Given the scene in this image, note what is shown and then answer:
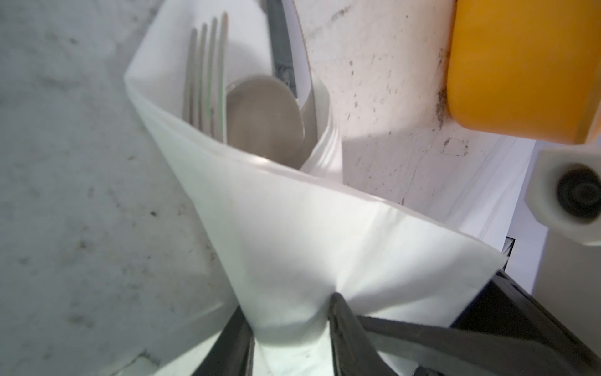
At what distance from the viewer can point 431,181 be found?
17.0 centimetres

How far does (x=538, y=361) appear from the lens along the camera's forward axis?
0.076 m

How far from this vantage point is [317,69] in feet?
0.280

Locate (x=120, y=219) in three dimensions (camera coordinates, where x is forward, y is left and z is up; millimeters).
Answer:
(62, 51, -9)

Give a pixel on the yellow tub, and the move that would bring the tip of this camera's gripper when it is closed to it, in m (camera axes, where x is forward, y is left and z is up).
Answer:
(520, 65), offset (0.009, -0.112, 0.106)

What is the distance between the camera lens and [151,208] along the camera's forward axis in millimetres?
65

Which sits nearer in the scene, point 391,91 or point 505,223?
point 391,91

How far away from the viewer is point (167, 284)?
74 mm

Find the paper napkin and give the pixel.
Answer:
(293,234)

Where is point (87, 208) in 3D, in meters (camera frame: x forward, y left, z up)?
(0.057, 0.056, -0.006)

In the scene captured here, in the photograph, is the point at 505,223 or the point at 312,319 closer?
the point at 312,319

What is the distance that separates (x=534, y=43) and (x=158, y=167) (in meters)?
0.165

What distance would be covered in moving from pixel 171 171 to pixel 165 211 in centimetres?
1.3

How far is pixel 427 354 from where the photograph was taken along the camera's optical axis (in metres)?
0.082

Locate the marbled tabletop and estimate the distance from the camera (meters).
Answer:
(82,195), 0.056 meters

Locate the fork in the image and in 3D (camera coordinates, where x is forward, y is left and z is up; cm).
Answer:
[205,74], at (6.1, 2.6, 3.0)

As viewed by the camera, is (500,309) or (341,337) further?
(500,309)

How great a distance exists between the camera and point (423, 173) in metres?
0.158

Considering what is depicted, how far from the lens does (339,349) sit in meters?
0.080

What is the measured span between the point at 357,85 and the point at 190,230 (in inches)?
3.62

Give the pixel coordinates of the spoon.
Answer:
(263, 110)

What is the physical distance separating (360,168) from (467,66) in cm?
8.6
